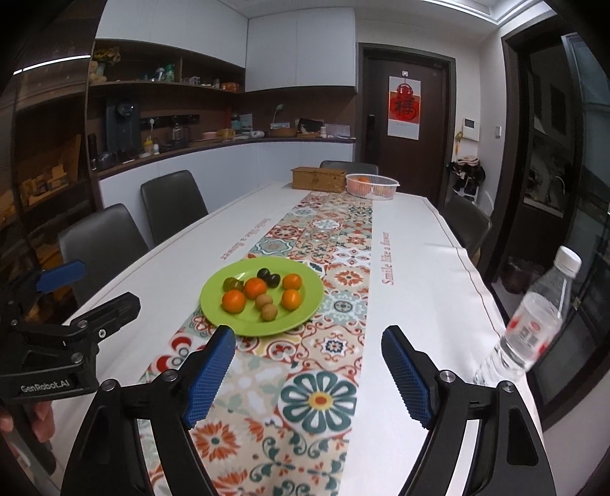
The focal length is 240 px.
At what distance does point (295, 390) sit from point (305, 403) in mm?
22

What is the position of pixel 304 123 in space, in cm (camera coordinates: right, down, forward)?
(-4.0, -133.3, 198.0)

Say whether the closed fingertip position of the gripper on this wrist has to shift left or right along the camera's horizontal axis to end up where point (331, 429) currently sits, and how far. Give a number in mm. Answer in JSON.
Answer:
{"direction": "right", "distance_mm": 25}

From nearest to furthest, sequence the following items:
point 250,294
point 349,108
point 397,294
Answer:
point 250,294 < point 397,294 < point 349,108

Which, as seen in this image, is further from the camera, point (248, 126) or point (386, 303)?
point (248, 126)

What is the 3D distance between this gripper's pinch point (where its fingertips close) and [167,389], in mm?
84

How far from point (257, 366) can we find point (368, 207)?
2.527ft

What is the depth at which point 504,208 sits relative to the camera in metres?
1.349

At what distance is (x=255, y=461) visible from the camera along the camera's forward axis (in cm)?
17.7

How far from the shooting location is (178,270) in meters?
0.492

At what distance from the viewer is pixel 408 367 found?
3.22 inches

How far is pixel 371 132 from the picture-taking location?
2.085m

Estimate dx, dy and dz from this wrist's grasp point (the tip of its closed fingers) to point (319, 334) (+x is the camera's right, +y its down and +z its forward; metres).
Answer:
(0.016, 0.073, 0.218)

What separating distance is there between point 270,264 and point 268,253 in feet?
0.262

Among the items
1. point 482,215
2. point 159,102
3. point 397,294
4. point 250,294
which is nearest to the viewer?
point 250,294

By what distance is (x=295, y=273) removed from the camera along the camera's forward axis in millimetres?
465

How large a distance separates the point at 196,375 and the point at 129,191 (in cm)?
119.1

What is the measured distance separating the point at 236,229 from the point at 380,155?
2.045 meters

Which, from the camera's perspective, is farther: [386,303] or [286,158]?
[286,158]

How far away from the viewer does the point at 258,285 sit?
39.8cm

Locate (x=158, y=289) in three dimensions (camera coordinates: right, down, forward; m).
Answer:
(-0.320, 0.058, 0.427)

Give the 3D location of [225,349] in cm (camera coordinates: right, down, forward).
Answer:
(-3.9, 4.1, 10.1)

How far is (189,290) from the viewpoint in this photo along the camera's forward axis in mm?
430

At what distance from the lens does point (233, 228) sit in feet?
2.292

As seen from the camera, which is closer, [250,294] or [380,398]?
[380,398]

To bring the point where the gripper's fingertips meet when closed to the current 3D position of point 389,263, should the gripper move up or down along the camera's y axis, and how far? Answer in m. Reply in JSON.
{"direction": "up", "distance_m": 0.034}

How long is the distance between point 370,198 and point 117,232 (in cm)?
110.7
